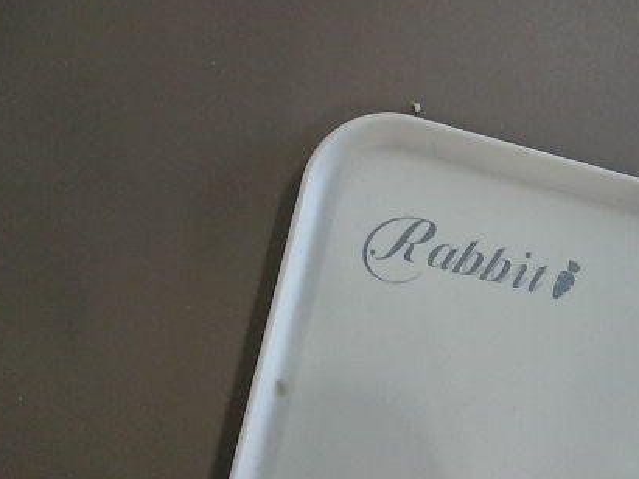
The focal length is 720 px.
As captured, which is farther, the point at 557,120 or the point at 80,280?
the point at 557,120

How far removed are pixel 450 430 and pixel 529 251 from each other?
0.253 ft

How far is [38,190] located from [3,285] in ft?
0.118

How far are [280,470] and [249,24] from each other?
17.1cm

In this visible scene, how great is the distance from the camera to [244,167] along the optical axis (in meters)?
0.280

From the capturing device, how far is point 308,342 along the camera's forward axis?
10.76 inches

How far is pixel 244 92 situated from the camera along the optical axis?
0.284 meters

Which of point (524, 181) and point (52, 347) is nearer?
point (52, 347)

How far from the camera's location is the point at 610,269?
287 millimetres

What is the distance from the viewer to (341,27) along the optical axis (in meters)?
0.291

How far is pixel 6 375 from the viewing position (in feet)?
0.864

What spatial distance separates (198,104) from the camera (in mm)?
281

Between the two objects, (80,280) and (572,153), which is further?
(572,153)

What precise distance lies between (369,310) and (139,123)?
0.112 metres

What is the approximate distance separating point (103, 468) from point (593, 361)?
0.620 ft

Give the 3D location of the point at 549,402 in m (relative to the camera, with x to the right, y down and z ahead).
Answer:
(0.090, 0.064, 0.278)

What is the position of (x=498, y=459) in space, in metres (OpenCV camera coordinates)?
(0.069, 0.085, 0.274)

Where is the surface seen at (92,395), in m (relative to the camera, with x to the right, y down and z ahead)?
(-0.080, 0.056, 0.265)

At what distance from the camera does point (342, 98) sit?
287mm

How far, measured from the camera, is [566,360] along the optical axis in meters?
0.281

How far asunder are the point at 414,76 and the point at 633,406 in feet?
0.523
